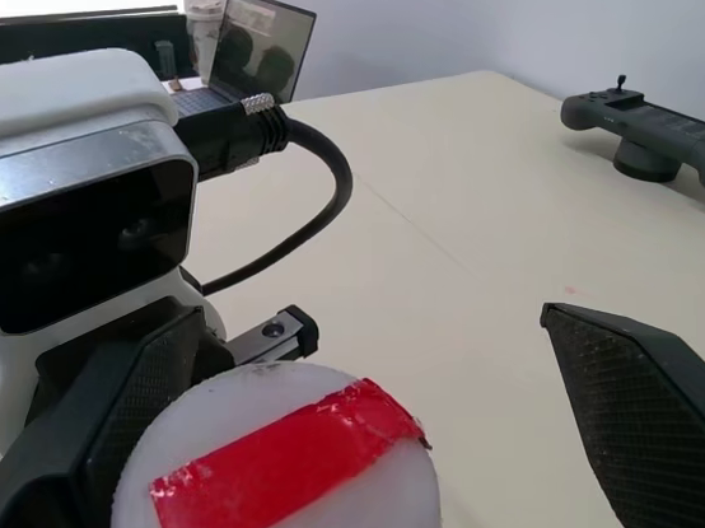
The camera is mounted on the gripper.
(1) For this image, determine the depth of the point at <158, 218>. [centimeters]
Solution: 10.6 cm.
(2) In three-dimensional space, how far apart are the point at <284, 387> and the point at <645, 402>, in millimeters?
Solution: 51 mm.
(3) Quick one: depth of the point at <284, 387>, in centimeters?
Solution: 7.0 cm.
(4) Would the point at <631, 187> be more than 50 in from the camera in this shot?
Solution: No.
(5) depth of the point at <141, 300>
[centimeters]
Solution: 12.9 cm.
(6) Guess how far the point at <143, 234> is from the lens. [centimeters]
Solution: 10.8 cm.
